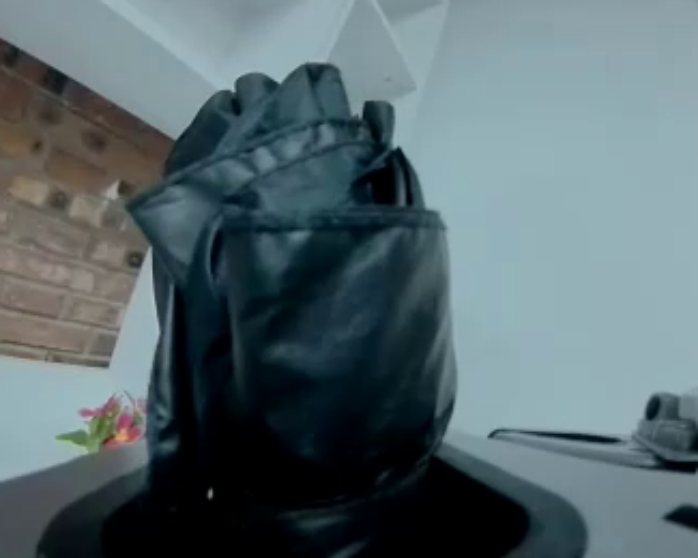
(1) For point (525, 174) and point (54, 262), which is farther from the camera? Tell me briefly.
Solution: My answer is point (525, 174).
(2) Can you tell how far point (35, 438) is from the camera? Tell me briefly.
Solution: Close to 27.5 cm.
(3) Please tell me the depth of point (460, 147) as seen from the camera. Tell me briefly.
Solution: Somewhere near 77.9 cm.
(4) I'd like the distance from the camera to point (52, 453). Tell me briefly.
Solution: Looks like 27.1 cm.
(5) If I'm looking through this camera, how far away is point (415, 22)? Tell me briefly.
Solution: 69.2 cm from the camera.
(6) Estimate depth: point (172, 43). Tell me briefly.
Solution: I'd estimate 23.8 cm.
